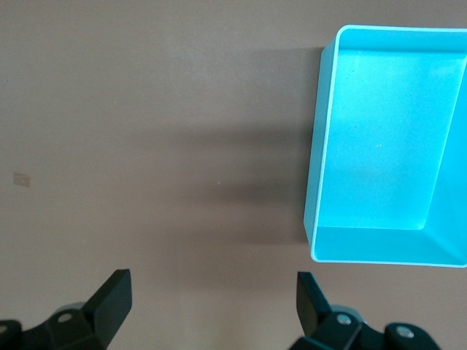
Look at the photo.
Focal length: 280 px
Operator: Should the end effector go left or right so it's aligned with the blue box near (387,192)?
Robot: Right.
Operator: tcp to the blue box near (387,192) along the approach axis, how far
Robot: 0.327 metres.
